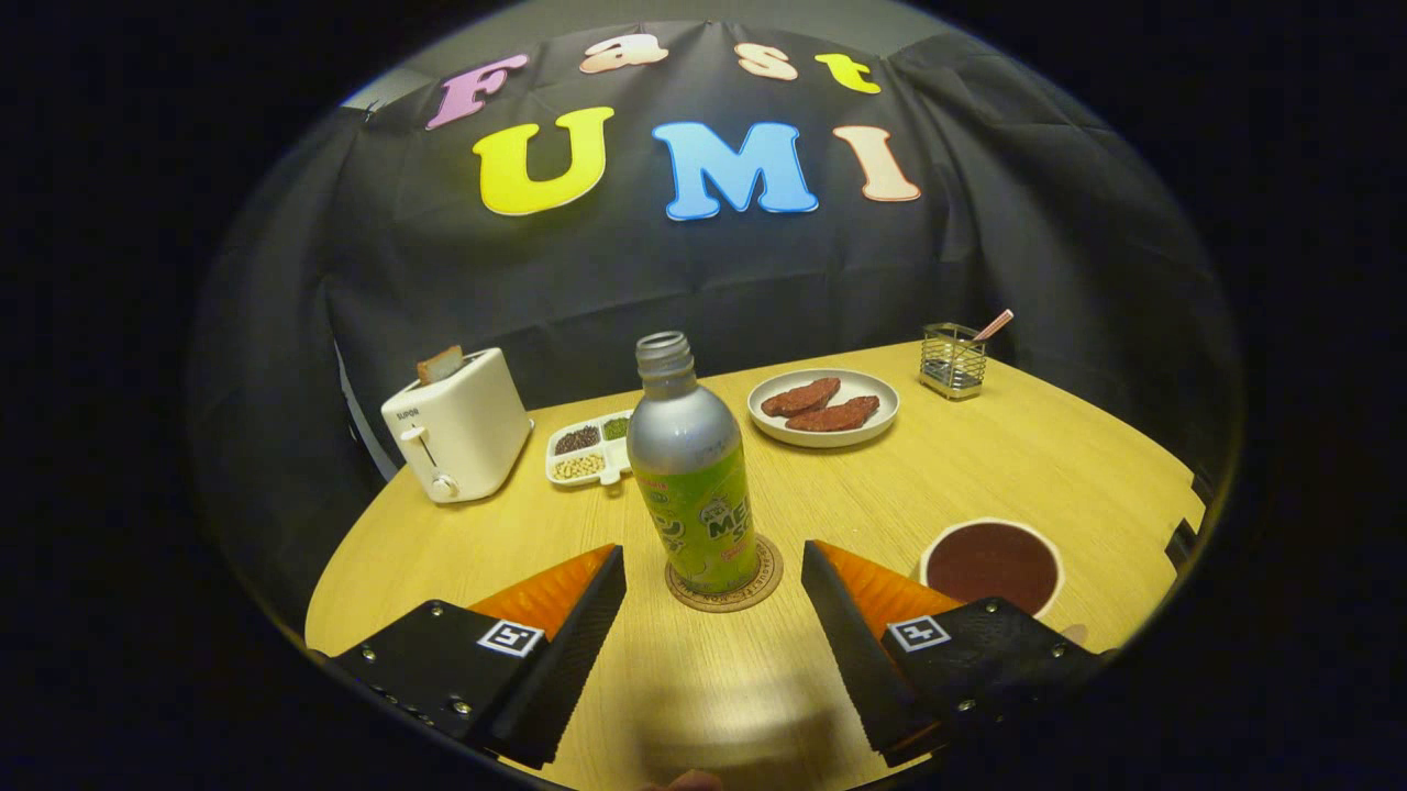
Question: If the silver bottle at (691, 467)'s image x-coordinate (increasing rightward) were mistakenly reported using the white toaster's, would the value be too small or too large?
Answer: Too small.

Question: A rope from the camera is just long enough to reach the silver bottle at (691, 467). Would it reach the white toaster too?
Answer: No.

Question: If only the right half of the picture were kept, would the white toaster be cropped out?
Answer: Yes.

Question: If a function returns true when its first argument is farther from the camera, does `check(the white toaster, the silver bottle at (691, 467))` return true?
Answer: Yes.

